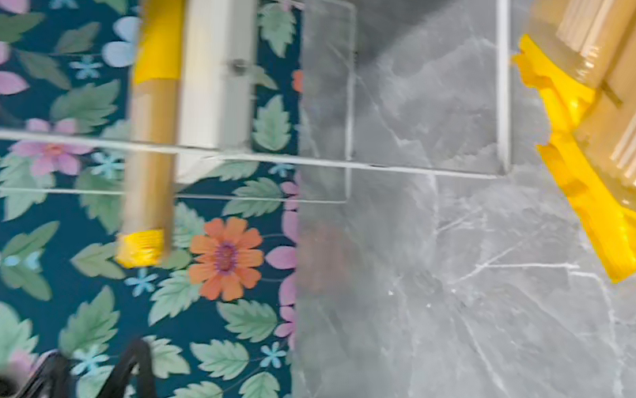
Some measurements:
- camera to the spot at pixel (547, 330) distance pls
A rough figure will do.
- about 11 in
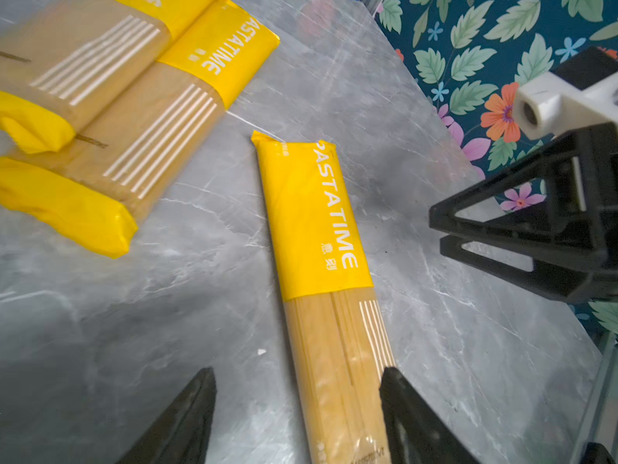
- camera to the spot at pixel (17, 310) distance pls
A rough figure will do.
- about 5 in
